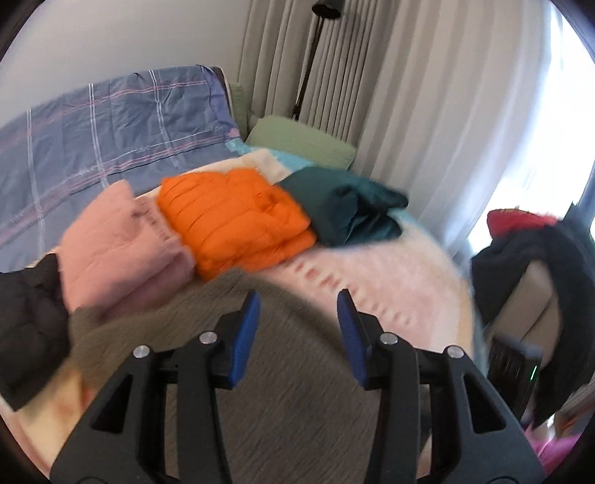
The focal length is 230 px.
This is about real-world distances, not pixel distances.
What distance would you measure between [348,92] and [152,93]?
90.2 centimetres

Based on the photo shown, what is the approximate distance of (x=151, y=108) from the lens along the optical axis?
0.71m

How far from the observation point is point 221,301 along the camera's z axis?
24.1 centimetres

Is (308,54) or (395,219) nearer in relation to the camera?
(395,219)

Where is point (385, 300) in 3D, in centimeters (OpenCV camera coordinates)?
(15.1, 10.1, 37.1)

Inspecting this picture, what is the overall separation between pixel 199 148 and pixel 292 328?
3.051 feet

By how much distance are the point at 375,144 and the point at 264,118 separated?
0.60 metres

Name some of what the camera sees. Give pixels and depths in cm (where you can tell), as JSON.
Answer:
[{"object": "blue plaid duvet", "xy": [110, 133], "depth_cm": 60.3}, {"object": "black jacket", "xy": [27, 324]}, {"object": "brown fleece garment", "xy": [290, 411]}, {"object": "green pillow", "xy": [301, 143], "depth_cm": 97.3}]

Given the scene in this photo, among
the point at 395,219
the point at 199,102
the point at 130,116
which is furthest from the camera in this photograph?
the point at 199,102

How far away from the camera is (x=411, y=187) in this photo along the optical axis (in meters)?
1.01

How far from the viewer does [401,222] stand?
0.60 m

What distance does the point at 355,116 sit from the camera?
952mm

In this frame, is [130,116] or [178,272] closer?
[178,272]

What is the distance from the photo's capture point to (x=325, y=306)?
0.35 m

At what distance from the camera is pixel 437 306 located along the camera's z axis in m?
0.38

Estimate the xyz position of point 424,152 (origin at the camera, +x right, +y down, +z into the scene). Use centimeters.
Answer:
(59.2, -41.5, 90.0)

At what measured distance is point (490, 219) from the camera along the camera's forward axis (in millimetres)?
608

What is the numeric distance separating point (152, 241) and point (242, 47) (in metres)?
1.49
